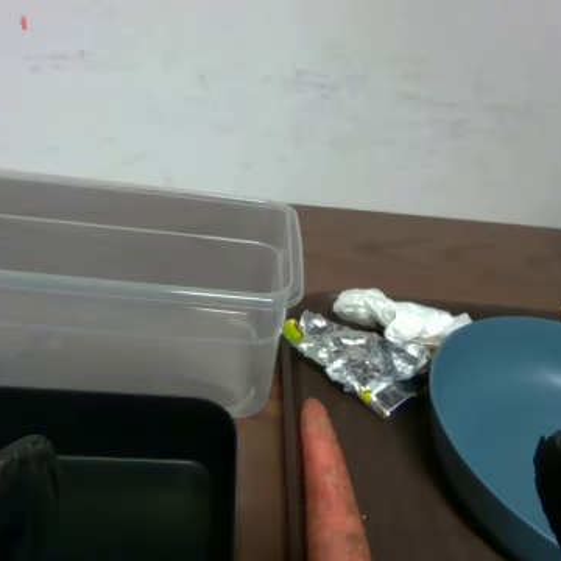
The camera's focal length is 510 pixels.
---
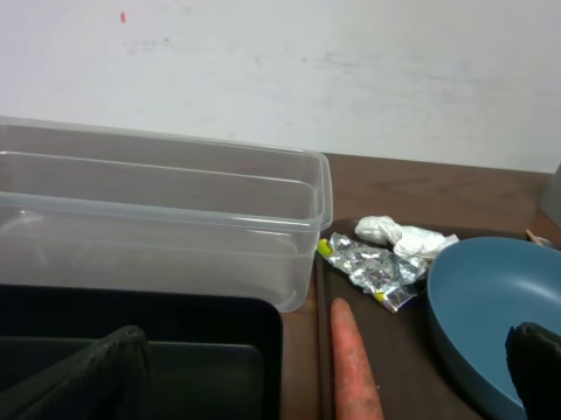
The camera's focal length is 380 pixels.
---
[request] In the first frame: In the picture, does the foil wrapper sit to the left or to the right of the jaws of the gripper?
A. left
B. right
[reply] B.
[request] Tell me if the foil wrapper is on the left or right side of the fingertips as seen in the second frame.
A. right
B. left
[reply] A.
